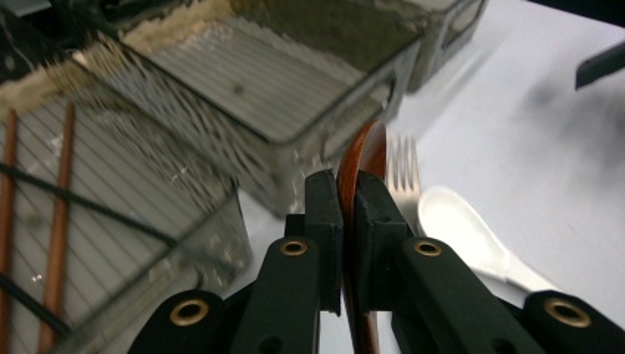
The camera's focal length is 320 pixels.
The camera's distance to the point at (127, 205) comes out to twenty-two centimetres.
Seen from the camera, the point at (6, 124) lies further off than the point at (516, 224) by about four centimetres.
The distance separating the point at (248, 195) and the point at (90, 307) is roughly eleven centimetres.
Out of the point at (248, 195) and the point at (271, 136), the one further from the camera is the point at (271, 136).
